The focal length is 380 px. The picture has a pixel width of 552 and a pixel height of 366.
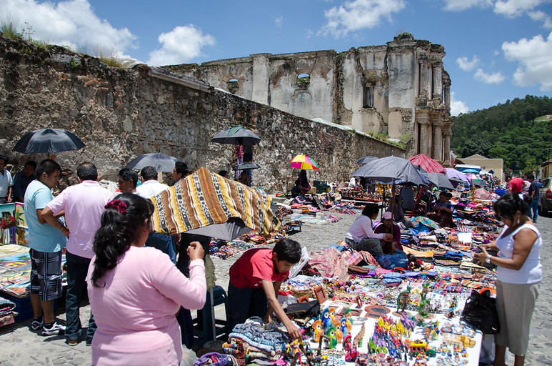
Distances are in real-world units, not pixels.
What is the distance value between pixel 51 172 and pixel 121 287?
2632 millimetres

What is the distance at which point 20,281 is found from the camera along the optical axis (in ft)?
14.3

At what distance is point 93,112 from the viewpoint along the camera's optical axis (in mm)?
6877

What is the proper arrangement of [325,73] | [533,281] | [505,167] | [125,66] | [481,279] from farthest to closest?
[505,167]
[325,73]
[125,66]
[481,279]
[533,281]

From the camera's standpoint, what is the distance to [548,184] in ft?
53.6

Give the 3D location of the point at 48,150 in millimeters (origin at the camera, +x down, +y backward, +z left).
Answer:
(-455, -5286, 3180)

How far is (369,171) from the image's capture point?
828cm

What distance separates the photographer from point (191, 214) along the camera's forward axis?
130 inches

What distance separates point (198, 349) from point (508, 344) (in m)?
2.82

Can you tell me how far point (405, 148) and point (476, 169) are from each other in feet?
18.9

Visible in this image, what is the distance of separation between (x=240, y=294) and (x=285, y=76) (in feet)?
89.4

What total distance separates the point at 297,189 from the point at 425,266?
727 cm

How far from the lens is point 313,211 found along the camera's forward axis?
39.8 ft

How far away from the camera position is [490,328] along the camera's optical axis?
349cm

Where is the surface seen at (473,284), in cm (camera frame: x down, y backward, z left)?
(144, -540, -282)

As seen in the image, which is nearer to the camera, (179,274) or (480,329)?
(179,274)

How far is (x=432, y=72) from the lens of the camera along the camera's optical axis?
34.8 metres

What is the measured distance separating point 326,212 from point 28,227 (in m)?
10.4

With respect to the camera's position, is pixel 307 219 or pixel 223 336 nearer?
pixel 223 336

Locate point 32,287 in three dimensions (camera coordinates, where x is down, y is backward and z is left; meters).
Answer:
(1.08, -3.89, 2.51)

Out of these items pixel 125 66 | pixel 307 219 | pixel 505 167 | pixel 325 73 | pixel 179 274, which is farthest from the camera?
pixel 505 167

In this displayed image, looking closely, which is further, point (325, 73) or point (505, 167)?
point (505, 167)

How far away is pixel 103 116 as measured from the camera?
703cm
